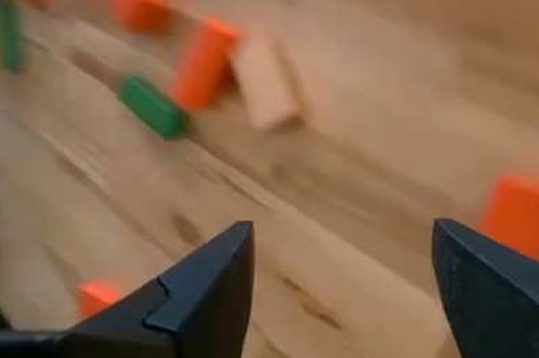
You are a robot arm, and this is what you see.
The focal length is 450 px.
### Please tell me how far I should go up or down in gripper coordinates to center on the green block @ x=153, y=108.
Down: 30 mm

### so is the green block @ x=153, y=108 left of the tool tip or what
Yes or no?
Yes

